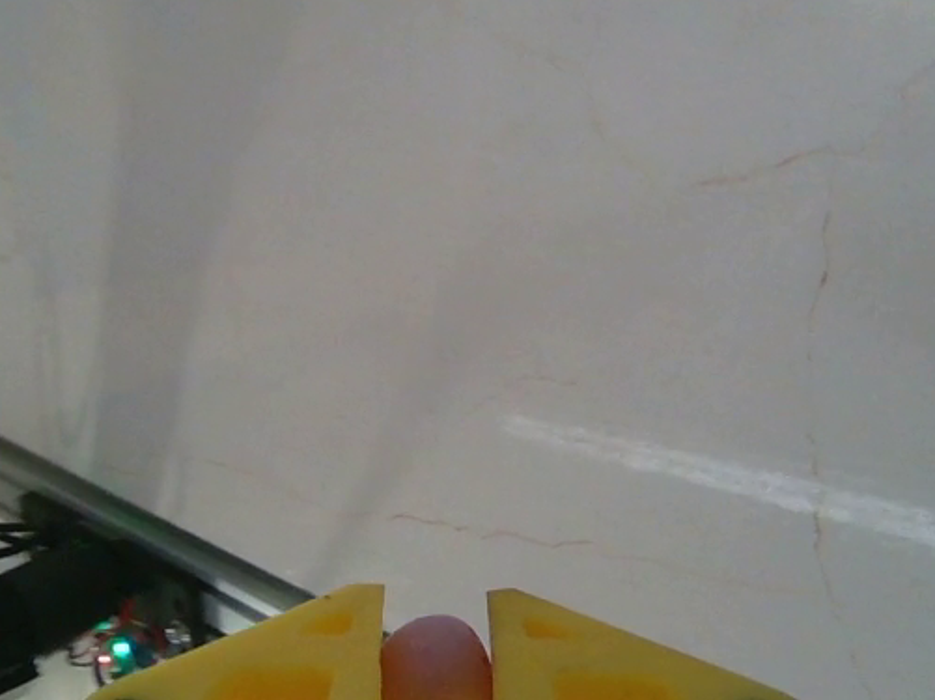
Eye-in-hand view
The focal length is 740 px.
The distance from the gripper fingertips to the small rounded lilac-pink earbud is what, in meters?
0.011 metres
